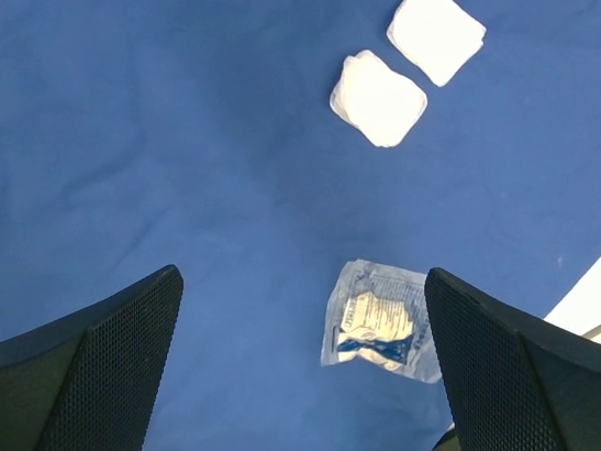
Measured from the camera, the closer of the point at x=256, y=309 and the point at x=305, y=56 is the point at x=305, y=56.
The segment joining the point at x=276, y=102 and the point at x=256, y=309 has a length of 18.5 centimeters.
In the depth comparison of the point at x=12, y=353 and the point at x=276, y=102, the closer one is the point at x=12, y=353.
